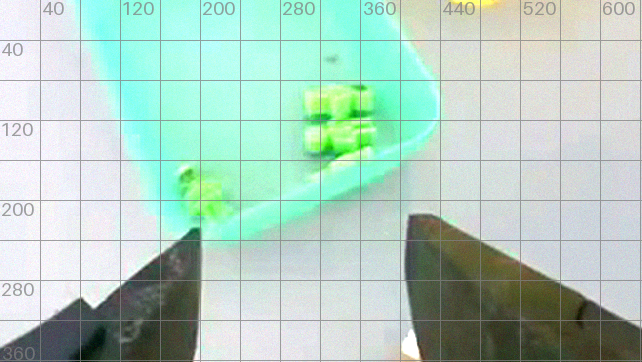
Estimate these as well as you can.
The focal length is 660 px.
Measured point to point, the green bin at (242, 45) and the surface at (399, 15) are 3.4 in apart.
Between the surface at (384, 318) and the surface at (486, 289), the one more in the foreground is the surface at (486, 289).
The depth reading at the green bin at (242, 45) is 13.8 in.
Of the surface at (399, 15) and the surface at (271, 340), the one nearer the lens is the surface at (271, 340).
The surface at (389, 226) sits 12.9 in from the camera.
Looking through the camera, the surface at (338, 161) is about 12.8 in away.
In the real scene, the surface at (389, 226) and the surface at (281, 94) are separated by 3.4 in, point to point.
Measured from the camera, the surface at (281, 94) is 13.5 in away.
